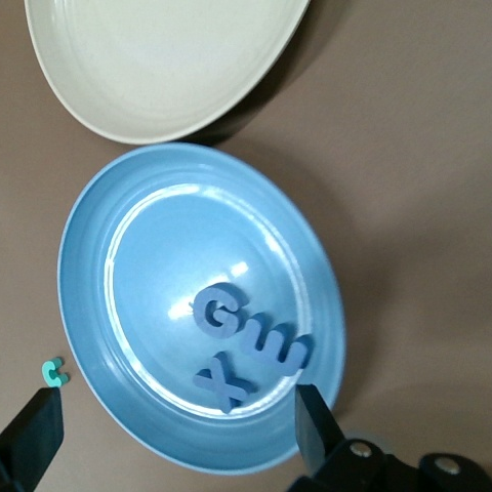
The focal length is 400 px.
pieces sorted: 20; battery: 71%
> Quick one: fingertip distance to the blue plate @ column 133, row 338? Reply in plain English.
12.5 centimeters in a straight line.
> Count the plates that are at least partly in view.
There are two plates.
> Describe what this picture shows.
Seen from above, a blue plate holding three blue letter-shaped pieces sits on a brownish surface beside a cream plate and a small teal piece, with black gripper fingers at the bottom edge.
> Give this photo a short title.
Letters on a Plate
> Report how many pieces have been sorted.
20 pieces have been sorted.
